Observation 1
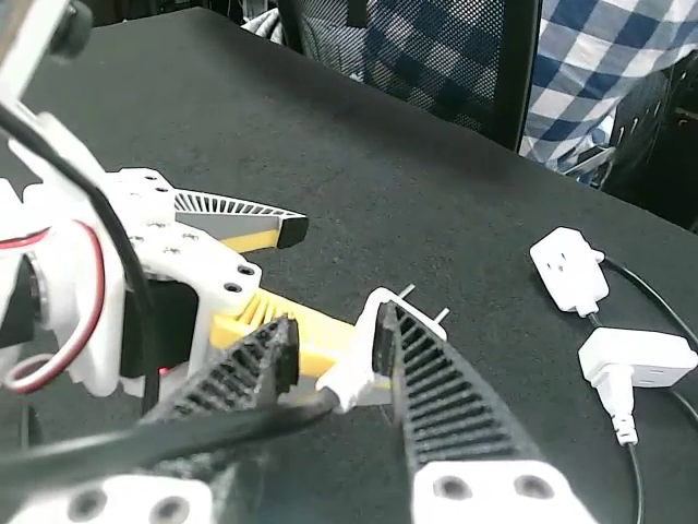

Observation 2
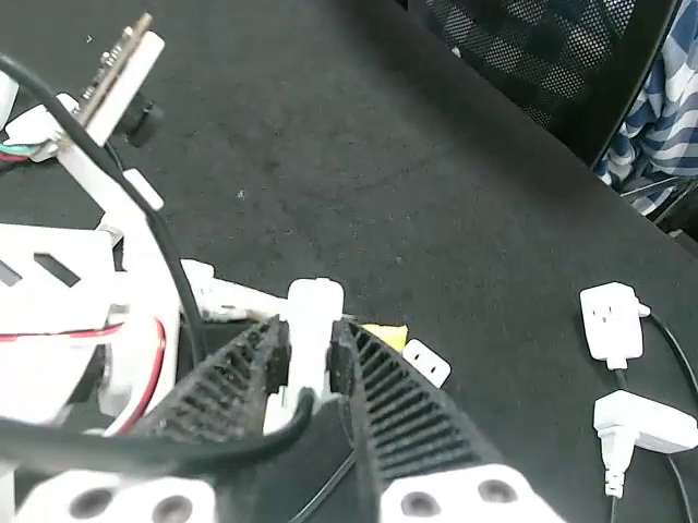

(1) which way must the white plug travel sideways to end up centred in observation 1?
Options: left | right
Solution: left
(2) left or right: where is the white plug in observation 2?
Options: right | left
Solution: right
